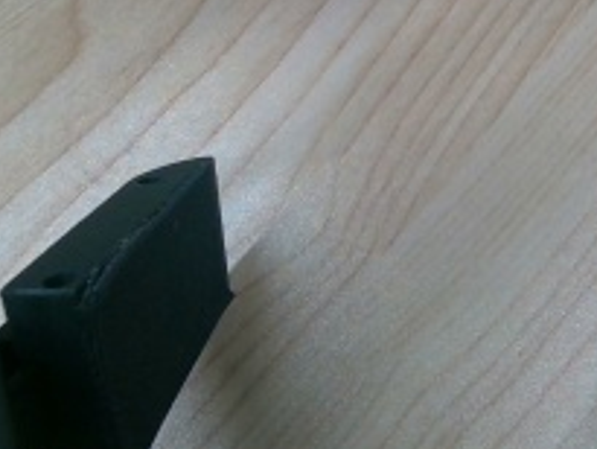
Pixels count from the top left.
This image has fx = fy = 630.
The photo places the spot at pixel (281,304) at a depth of 10.4cm.
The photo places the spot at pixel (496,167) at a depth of 10.7cm.
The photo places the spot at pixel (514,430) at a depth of 9.0cm.
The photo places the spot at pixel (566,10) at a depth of 11.8cm.
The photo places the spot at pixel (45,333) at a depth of 6.6cm.
